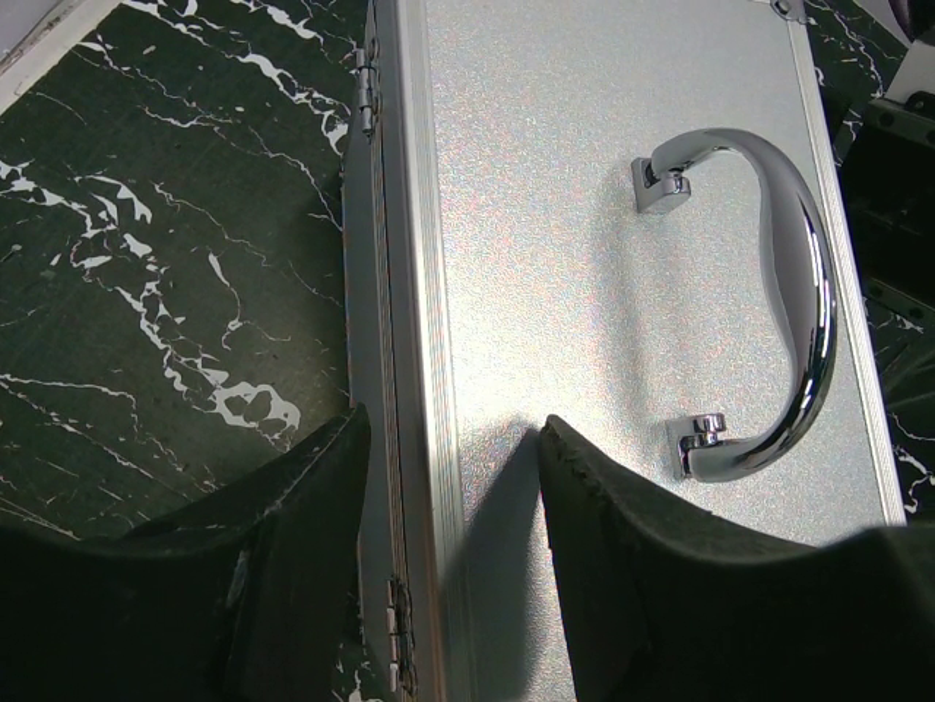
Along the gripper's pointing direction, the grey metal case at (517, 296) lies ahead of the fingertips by 3.1 cm.
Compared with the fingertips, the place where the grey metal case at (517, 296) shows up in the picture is higher.
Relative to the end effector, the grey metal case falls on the right.
